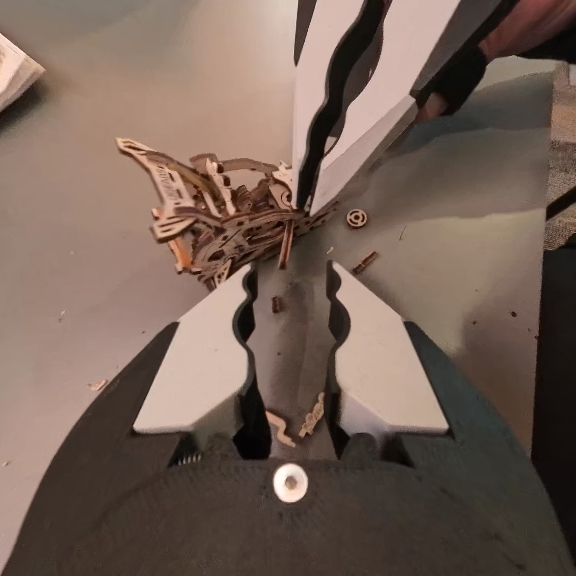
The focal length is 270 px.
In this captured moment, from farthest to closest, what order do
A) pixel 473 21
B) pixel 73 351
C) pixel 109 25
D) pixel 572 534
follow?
pixel 109 25
pixel 73 351
pixel 572 534
pixel 473 21

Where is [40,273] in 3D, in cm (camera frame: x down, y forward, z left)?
(-0.9, 18.8, 16.6)

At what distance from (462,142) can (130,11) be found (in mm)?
326

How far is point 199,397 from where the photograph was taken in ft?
0.224

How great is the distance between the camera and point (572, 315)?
155 millimetres

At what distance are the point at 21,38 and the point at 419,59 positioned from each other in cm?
37.3

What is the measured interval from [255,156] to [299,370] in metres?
0.156

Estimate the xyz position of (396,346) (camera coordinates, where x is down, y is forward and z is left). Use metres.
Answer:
(0.018, 0.082, -0.033)

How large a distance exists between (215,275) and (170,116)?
0.154 meters

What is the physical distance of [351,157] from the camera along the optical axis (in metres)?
0.125

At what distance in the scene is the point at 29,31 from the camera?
27.0cm

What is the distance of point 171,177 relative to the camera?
4.87 inches

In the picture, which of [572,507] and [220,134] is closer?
[572,507]

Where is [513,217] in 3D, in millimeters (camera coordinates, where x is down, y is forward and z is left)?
(-45, 175, -146)

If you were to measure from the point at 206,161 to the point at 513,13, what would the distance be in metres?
0.154

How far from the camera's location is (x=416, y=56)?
104mm

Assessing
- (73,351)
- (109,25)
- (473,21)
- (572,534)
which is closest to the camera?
(473,21)

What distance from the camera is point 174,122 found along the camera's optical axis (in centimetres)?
22.2

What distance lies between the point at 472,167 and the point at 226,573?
23.8 centimetres

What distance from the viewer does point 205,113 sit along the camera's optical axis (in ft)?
0.729

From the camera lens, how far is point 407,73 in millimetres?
106

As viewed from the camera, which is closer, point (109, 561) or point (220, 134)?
point (109, 561)

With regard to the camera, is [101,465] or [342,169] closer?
[101,465]
